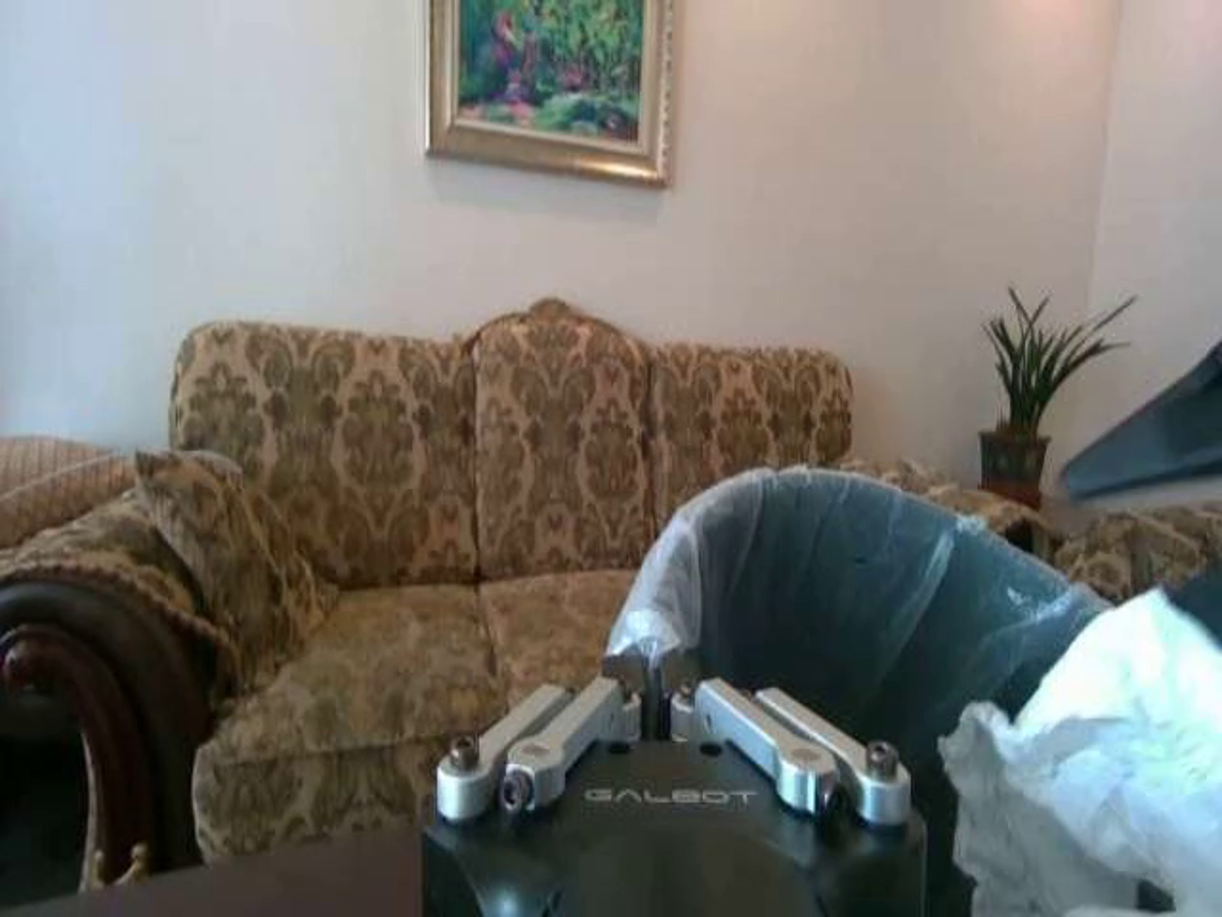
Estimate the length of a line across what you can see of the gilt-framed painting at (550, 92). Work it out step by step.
Actual size ~ 79.3 cm
Edge pixels: (428, 92), (669, 92)
Size in the image = 669 - 428 = 241 px
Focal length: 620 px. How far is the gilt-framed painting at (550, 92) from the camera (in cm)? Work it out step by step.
Distance = focal length * actual size / size in the image = 620 * 79.3 / 241 = 204.0 cm
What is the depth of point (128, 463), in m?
1.469
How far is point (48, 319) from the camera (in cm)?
165.4
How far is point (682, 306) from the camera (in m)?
2.252
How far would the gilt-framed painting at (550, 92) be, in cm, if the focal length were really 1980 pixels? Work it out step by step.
Distance = focal length * actual size / size in the image = 1980 * 79.3 / 241 = 651.5 cm
